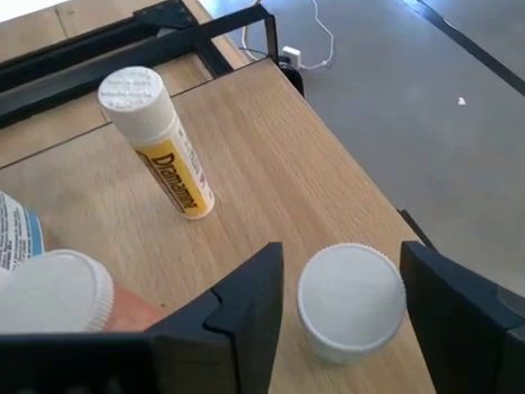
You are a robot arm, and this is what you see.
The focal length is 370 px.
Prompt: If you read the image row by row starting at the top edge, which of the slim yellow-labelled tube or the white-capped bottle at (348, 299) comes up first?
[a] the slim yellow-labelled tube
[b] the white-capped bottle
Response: [a]

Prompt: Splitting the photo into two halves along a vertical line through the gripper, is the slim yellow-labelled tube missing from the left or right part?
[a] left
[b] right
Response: [b]

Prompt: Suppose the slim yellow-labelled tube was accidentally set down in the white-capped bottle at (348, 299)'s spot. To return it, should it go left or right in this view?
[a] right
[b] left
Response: [b]

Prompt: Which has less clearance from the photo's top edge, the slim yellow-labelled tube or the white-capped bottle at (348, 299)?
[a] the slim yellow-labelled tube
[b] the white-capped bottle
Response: [a]

